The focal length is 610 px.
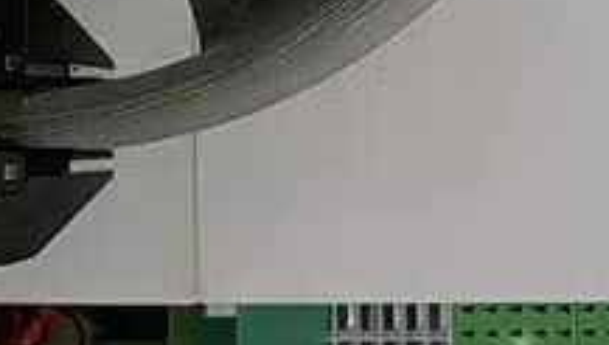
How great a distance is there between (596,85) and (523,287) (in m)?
0.134

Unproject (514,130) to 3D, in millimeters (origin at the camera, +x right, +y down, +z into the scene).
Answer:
(132, -26, 369)

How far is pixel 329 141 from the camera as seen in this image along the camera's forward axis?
0.383 meters

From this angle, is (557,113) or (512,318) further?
(512,318)

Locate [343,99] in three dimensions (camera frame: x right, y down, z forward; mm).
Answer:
(25, -46, 379)

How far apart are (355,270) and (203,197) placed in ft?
0.350

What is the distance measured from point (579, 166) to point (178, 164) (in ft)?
0.830

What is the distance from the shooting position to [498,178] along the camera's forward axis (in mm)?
372

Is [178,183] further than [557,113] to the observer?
Yes

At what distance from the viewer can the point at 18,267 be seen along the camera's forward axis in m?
0.413

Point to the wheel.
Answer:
(321,40)

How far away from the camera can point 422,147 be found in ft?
1.234

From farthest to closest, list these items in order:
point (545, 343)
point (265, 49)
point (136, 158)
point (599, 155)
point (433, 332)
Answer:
1. point (545, 343)
2. point (433, 332)
3. point (136, 158)
4. point (599, 155)
5. point (265, 49)

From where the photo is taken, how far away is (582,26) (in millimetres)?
358

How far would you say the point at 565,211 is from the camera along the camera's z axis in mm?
369

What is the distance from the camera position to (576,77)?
1.184ft

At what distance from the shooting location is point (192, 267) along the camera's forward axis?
1.318 ft

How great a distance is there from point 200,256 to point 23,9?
293 millimetres
